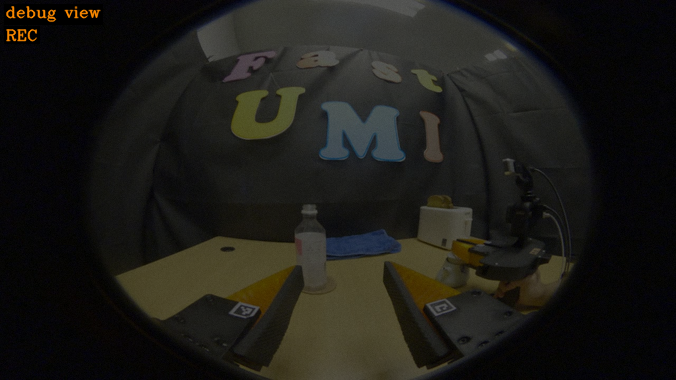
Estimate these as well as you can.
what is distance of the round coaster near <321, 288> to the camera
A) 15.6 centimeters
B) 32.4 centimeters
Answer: B
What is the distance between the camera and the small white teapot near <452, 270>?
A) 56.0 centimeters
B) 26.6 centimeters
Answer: B
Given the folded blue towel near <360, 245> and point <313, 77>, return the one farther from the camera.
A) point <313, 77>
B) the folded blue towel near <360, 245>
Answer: A
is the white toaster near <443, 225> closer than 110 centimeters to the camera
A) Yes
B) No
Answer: A
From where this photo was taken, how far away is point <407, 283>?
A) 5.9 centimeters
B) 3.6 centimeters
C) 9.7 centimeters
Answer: C
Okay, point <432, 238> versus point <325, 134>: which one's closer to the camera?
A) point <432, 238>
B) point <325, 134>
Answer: A
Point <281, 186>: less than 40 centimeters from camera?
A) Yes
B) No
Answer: B
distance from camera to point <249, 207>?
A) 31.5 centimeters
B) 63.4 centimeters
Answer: B
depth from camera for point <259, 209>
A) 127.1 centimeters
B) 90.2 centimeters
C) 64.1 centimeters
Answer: C
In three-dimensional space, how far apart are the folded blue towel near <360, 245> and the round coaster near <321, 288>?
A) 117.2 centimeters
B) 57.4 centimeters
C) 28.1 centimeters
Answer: C
